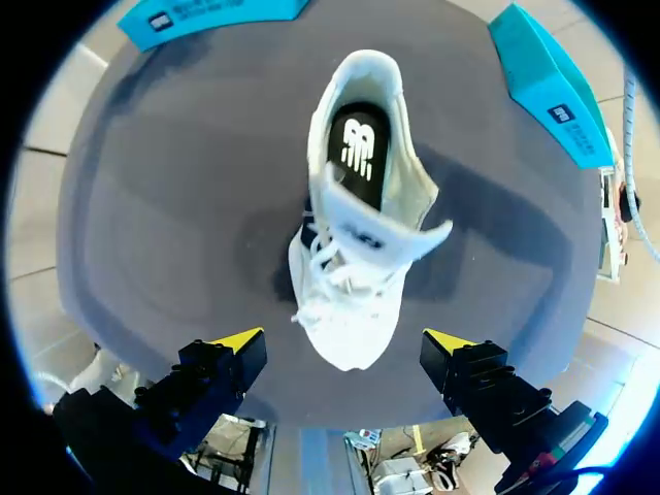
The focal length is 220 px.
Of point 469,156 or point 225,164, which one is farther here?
point 469,156

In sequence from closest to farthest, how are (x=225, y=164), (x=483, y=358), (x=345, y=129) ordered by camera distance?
(x=483, y=358) < (x=345, y=129) < (x=225, y=164)

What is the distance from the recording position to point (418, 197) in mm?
133

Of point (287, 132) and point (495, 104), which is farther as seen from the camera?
point (495, 104)

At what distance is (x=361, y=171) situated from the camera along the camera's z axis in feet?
0.616

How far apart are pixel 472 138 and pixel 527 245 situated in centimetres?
20.3

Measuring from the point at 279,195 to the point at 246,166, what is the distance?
5.3cm

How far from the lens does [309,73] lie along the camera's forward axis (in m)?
0.202

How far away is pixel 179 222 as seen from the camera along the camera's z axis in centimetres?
20.6

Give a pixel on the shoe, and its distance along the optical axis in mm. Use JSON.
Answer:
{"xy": [357, 273], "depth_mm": 143}

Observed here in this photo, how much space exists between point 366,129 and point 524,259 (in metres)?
0.327

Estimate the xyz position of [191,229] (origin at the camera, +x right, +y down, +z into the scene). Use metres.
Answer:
(-0.180, -0.029, 0.210)

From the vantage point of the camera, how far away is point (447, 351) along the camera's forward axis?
0.078 m

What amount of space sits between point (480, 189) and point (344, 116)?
205 millimetres

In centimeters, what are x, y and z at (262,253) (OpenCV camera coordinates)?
(-8.9, -0.1, 22.5)

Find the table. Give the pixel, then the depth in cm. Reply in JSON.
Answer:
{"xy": [186, 206], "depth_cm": 20.5}

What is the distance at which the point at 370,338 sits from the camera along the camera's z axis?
18.0 cm

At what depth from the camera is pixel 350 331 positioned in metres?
0.176

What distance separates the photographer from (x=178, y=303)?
217 millimetres
